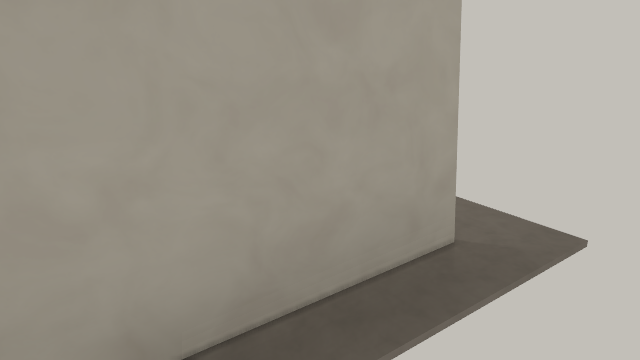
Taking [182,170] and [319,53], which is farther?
[319,53]

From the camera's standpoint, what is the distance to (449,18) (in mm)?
1501

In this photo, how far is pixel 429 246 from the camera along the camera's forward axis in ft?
6.20

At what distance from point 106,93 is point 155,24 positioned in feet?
1.04

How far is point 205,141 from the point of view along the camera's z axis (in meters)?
1.14

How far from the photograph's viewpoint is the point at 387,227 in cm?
168.5

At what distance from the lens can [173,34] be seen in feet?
3.32

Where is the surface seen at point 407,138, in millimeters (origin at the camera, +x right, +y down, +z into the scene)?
(528, -251, 1582)

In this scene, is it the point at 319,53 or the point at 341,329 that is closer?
the point at 319,53

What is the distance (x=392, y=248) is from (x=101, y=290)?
1549mm

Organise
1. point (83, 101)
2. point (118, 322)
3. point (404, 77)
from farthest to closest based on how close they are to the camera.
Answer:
point (404, 77) → point (118, 322) → point (83, 101)

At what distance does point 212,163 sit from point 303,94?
1.754ft

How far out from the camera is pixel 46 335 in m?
1.08

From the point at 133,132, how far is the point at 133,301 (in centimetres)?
75.6

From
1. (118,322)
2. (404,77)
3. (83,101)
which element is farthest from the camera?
(404,77)

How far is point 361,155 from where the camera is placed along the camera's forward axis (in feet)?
4.86

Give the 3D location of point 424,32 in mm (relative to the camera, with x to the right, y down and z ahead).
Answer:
(581, -820, 1457)

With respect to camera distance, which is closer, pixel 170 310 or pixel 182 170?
pixel 182 170

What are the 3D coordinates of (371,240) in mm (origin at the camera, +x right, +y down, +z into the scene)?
(326, 383, 1657)

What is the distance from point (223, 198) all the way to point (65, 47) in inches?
30.03

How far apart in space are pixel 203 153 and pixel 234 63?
0.41 metres

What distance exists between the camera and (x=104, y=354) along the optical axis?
3.881 ft

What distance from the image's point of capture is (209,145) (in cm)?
115.5
